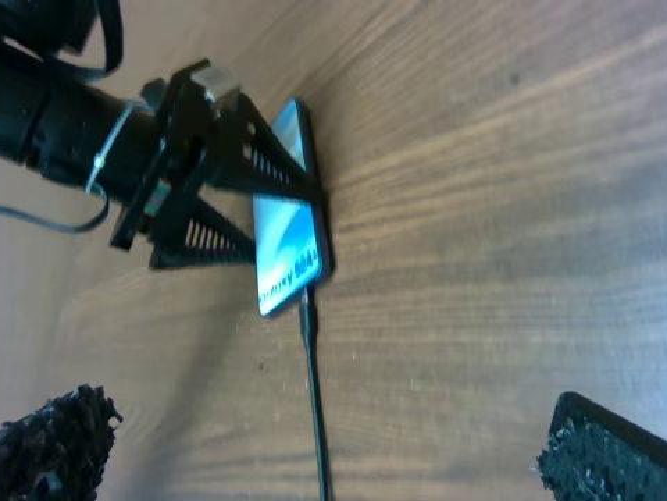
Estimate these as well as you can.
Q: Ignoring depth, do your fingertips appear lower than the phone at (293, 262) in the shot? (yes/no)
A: Yes
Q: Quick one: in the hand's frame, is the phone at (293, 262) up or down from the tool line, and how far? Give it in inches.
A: 2.3 inches down
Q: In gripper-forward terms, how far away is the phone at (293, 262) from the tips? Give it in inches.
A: 7.4 inches
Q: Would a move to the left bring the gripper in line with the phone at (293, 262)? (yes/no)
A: Yes
